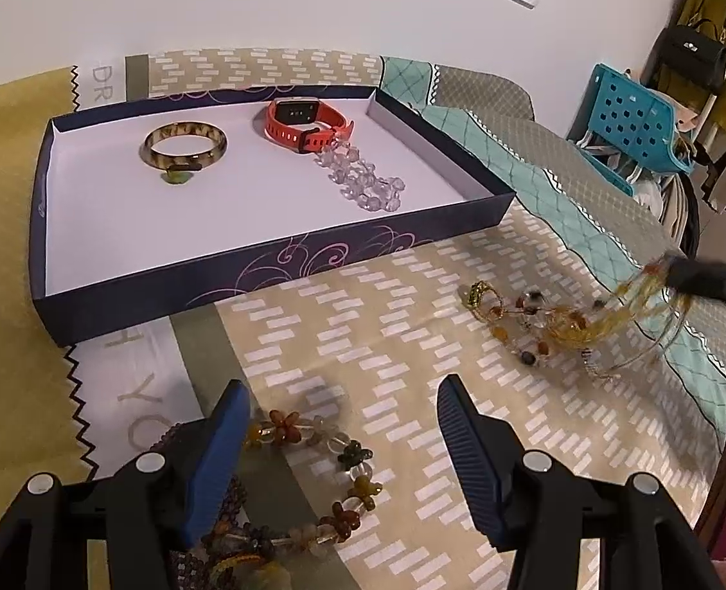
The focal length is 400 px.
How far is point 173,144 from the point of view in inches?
9.76

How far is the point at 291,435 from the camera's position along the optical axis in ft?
0.456

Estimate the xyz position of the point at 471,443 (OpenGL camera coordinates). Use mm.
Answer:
(27, -36, -89)

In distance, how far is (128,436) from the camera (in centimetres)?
12.3

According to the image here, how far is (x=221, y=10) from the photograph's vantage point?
11.55 inches

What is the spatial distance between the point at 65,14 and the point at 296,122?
0.250 m

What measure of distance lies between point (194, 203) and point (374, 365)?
141 millimetres

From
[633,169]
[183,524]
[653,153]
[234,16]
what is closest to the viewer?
[183,524]

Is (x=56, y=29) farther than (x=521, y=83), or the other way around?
(x=521, y=83)

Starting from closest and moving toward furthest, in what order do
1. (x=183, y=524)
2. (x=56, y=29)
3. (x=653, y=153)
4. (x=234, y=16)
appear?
(x=183, y=524), (x=56, y=29), (x=234, y=16), (x=653, y=153)

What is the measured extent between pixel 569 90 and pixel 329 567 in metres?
0.931

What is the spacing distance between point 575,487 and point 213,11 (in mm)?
428

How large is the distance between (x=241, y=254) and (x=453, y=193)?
0.199 metres

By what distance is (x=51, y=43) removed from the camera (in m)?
0.214

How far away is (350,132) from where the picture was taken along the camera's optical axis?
0.304 meters

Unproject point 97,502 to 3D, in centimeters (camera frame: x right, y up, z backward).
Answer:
(-5.5, -4.5, -6.1)

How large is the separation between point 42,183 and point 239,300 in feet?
0.458

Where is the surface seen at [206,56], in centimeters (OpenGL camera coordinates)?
(-14.7, 22.9, -30.6)

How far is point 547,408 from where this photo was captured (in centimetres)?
18.4

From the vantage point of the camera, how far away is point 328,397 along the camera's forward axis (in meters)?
0.160

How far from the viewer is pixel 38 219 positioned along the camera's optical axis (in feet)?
0.470

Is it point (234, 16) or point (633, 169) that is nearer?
point (234, 16)

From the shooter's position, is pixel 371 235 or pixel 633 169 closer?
pixel 371 235
